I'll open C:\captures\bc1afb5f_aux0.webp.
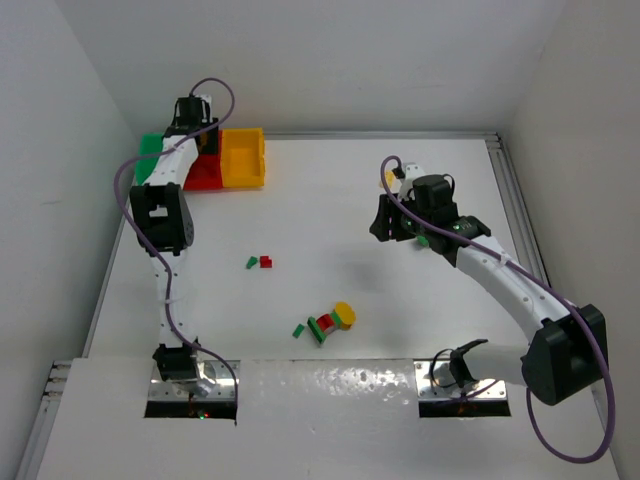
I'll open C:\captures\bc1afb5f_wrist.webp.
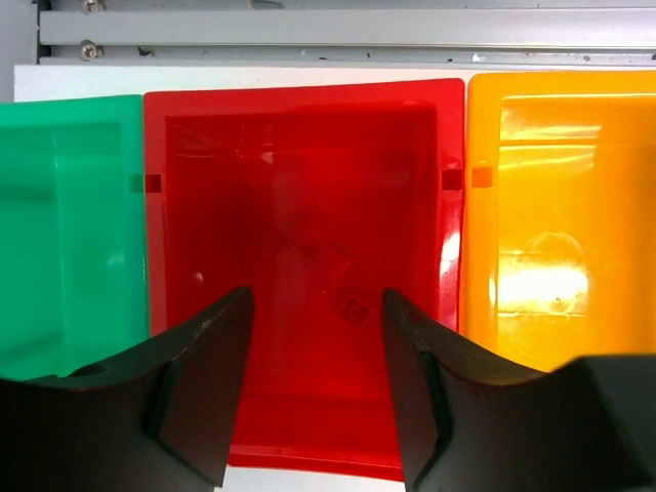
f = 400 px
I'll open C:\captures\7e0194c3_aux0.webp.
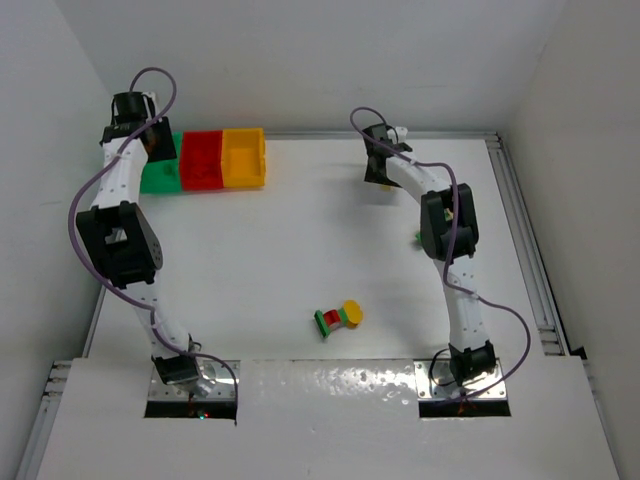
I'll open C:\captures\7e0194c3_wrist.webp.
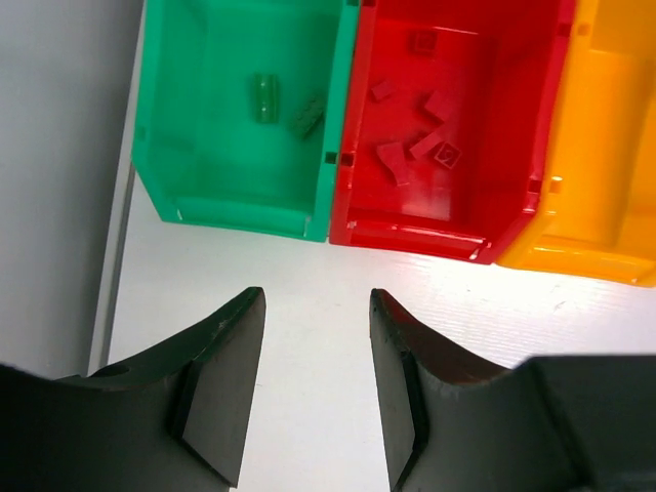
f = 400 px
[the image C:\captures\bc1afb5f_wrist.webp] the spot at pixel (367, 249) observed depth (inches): 8.6
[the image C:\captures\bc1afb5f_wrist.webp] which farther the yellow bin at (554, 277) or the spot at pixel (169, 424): yellow bin at (554, 277)
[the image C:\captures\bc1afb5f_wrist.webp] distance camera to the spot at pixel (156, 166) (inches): 6.0
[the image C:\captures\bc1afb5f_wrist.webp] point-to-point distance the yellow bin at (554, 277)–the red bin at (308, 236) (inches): 5.2
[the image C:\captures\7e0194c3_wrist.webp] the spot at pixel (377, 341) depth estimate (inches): 4.6
